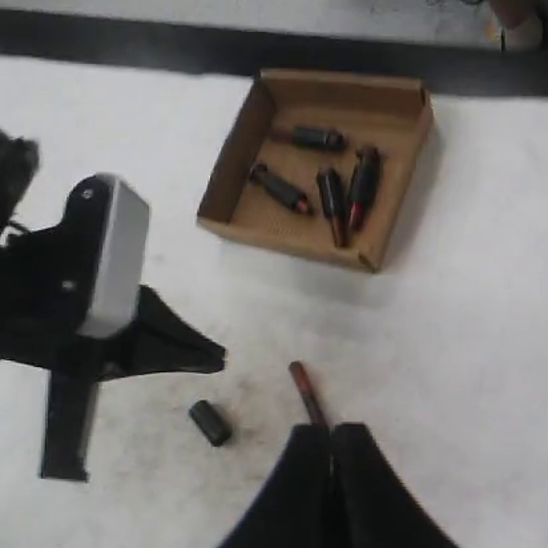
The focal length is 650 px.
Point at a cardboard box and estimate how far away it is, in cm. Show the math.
Location: (381, 112)
Endpoints: (284, 251), (347, 75)
Size in the image = √((347 - 284)² + (251 - 75)²) = 187 px
True size ≈ 15.9 cm
Distance = focal length · true size / size in the image = 650 · 15.9 / 187 = 55.3 cm
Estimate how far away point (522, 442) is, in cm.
41.3
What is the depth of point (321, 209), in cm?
53.7
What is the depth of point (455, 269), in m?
0.474
